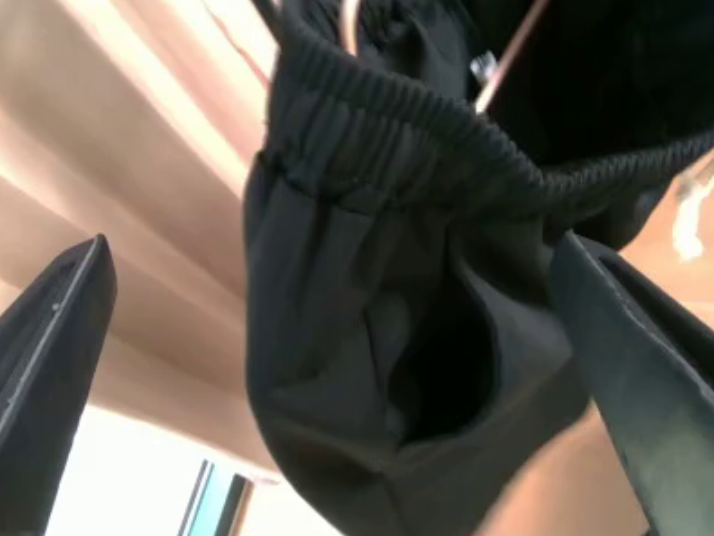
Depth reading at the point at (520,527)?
1142 millimeters

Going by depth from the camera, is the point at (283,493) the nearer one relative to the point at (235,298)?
No

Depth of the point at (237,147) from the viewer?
903 millimeters

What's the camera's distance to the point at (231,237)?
927 millimeters

